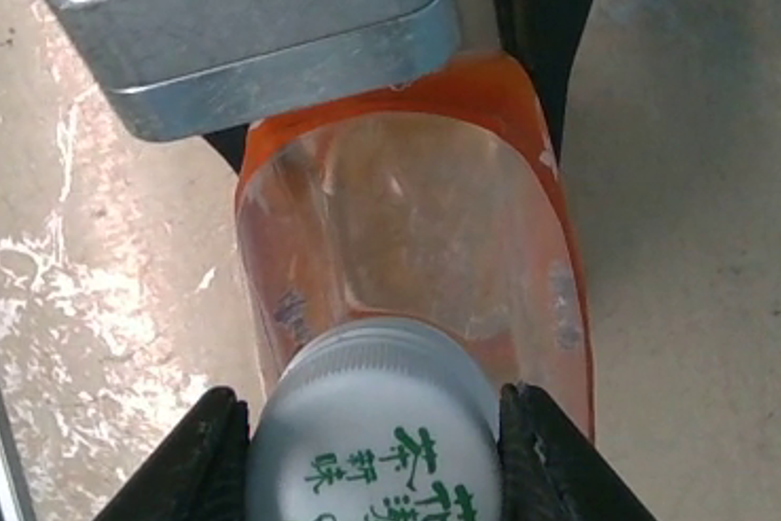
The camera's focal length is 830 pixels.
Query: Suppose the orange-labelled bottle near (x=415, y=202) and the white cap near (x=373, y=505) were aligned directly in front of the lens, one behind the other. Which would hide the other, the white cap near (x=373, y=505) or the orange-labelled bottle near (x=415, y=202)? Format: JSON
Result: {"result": "the white cap"}
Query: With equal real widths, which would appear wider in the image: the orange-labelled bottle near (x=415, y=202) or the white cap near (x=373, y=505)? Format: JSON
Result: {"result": "the white cap"}
